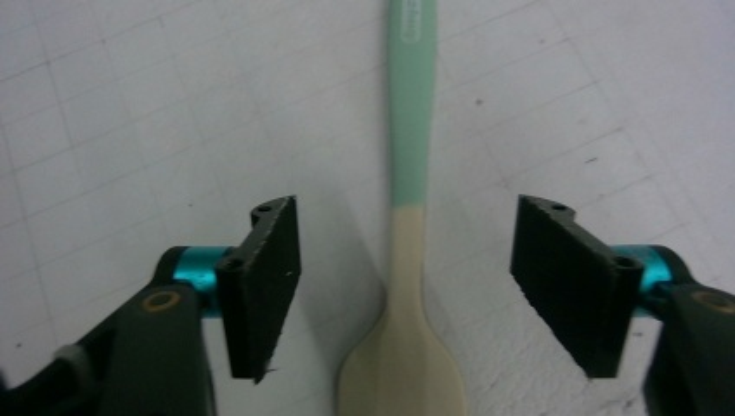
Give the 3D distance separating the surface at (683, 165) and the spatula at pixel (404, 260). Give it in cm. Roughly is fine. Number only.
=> 10
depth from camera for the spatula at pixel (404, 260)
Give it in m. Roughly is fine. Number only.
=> 0.13
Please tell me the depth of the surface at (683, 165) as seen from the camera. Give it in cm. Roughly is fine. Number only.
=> 13
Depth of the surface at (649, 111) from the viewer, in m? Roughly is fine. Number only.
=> 0.14
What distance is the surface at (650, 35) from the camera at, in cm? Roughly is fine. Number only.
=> 14
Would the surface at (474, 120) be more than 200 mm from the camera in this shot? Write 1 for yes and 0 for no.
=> 0
